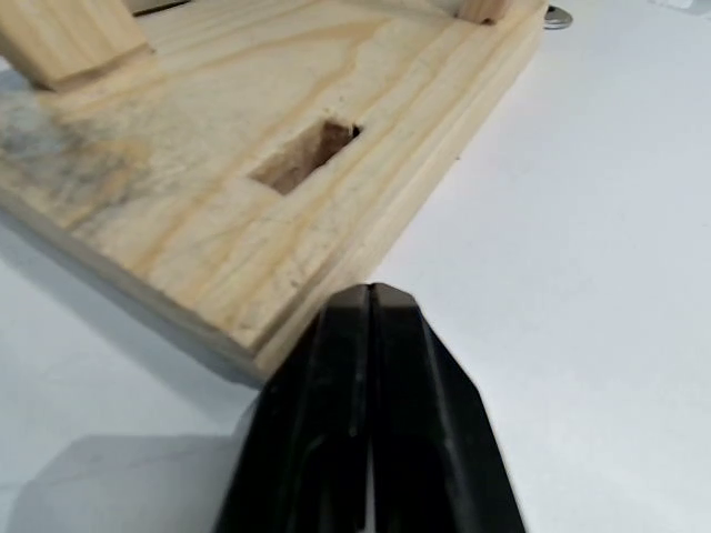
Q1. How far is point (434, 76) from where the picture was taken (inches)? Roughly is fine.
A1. about 5 inches

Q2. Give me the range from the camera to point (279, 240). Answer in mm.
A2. about 85 millimetres

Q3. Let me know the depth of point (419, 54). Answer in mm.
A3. about 147 millimetres

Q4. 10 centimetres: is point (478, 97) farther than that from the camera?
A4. yes

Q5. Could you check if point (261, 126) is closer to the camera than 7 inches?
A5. yes

